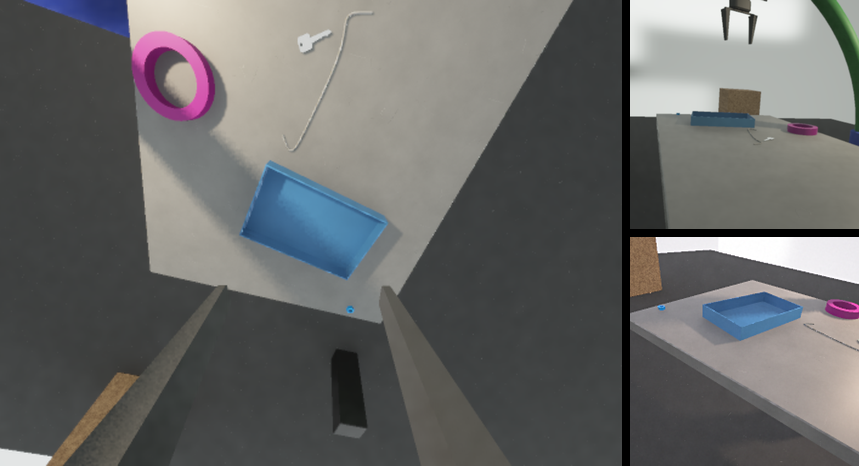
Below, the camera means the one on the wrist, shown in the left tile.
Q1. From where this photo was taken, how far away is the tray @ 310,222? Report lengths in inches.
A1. 18.4 inches

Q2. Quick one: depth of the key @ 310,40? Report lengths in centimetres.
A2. 33.0 centimetres

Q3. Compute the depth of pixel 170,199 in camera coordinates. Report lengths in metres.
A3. 0.460 metres

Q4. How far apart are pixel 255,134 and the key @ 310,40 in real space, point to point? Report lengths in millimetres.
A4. 154 millimetres

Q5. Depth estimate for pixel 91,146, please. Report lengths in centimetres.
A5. 112.0 centimetres

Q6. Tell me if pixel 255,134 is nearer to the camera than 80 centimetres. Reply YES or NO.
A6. YES

